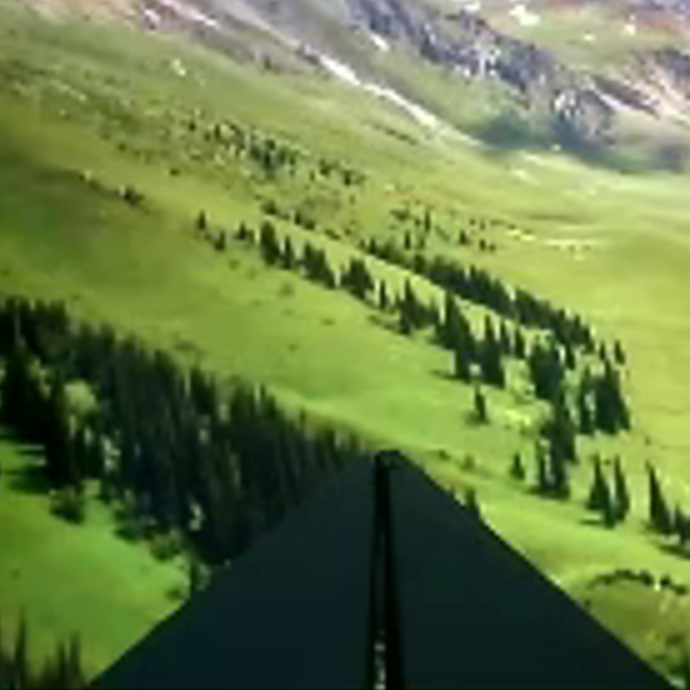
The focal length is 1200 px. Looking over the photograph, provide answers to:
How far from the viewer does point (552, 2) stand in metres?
0.593

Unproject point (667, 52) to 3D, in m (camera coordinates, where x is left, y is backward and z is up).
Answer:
(-0.157, -0.580, 0.143)

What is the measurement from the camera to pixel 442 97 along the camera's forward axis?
1.915ft

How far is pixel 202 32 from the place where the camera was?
604 mm

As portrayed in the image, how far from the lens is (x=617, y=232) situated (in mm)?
548

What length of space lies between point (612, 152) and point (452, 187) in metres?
0.078

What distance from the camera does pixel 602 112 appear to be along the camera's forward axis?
1.885 ft

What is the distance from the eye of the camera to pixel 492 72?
0.586 metres

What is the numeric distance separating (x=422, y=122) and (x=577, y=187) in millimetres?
82

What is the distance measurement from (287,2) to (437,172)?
12.6cm

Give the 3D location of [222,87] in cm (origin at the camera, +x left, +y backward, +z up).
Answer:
(6.0, -58.5, 12.7)

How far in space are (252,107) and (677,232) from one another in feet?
0.689

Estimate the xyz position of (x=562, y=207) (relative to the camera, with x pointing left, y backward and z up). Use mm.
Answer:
(-101, -556, 64)

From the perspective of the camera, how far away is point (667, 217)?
547mm

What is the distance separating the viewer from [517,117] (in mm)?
576

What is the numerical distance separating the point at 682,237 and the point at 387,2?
19.1 cm

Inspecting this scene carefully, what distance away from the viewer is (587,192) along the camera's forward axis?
21.91 inches

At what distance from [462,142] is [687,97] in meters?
0.111
